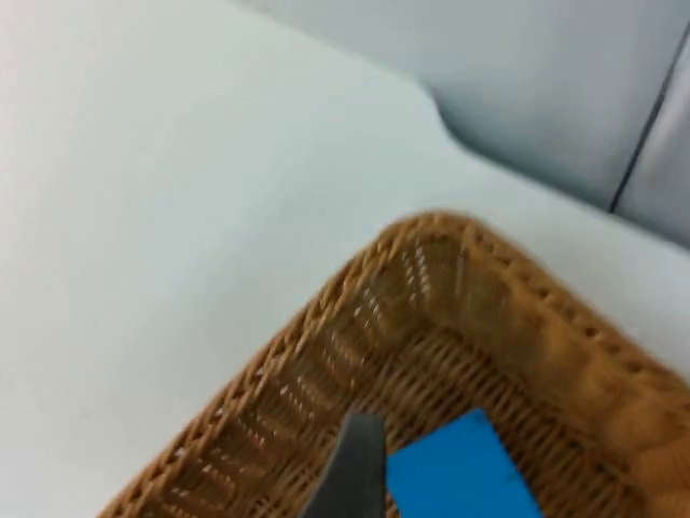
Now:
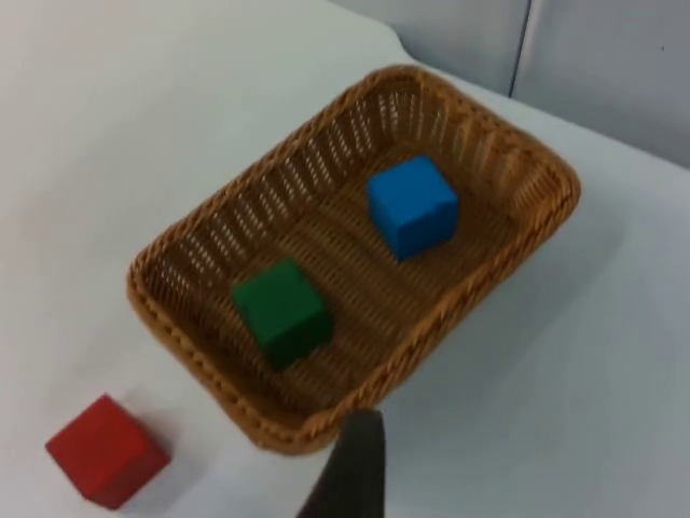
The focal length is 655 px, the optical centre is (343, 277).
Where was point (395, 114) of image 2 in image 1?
[427, 287]
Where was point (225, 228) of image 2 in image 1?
out of view
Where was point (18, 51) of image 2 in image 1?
out of view
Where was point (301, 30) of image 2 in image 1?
[289, 103]
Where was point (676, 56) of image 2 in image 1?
out of view
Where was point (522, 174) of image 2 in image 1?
[661, 430]
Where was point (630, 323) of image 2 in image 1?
out of view
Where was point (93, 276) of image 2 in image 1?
out of view
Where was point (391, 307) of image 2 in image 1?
out of view
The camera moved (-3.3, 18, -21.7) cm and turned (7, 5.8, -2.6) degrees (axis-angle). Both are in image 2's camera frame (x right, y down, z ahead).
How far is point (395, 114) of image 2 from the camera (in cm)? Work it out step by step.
Same point in image 1: (427, 287)
Lens distortion: small
Corrected for the turn = (427, 287) rotated by (-7, -5.8, 2.6) degrees = (358, 370)
Parallax in y = 370 - 114 = 256 px
Pixels from centre = 370 - 277 = 93 px
Depth = (focal length * move down - pixels from centre * move ahead) / parallax = (655 * 18 - 93 * (-21.7)) / 256 = (11790 - (-2018.1)) / 256 = 13808.1 / 256 = 53.9 cm
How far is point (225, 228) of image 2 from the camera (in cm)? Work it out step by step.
Same point in image 1: out of view, so can't triangulate
Depth by eye ~ 49.2 cm
